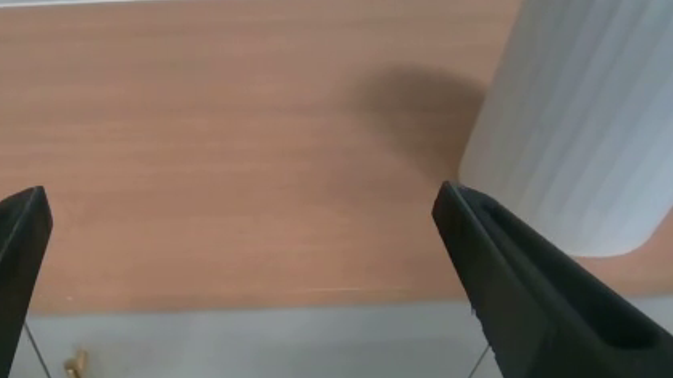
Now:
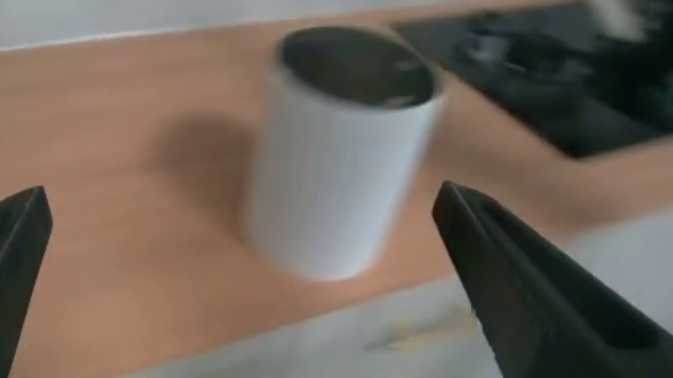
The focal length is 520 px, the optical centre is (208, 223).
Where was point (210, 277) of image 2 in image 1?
[406, 226]
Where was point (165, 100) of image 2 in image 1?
[373, 50]
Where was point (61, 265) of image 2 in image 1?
[234, 186]
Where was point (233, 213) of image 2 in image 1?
[442, 165]
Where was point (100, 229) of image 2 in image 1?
[281, 159]
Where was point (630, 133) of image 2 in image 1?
out of view
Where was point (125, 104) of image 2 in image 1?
[327, 51]
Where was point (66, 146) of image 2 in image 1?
[258, 81]
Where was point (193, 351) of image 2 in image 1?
[374, 299]
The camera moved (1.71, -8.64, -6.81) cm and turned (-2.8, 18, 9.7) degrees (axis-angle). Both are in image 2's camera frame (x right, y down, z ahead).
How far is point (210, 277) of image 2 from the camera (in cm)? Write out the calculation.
Match in image 1: (406, 226)
Lens distortion: small
With the camera's turn undone = (406, 226) rotated by (2.8, -18, -9.7) degrees = (231, 183)
Parallax in y = 183 − 277 = -94 px
Pixels from centre = 183 − 223 = -40 px
Depth = (focal length × move down − pixels from centre × move ahead) ÷ parallax = (520 × (-8.64) − (-40) × (-6.81)) ÷ (-94) = (-4492.8 − 272.4) ÷ (-94) = -4765.2 ÷ (-94) = 50.7 cm
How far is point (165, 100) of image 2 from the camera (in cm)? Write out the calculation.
Match in image 1: (373, 50)
Lens distortion: small
With the camera's turn undone = (373, 50) rotated by (2.8, -18, -9.7) degrees = (174, 17)
Parallax in y = 17 − 100 = -83 px
Pixels from centre = 17 − 223 = -206 px
Depth = (focal length × move down − pixels from centre × move ahead) ÷ parallax = (520 × (-8.64) − (-206) × (-6.81)) ÷ (-83) = (-4492.8 − 1402.86) ÷ (-83) = -5895.66 ÷ (-83) = 71.0 cm
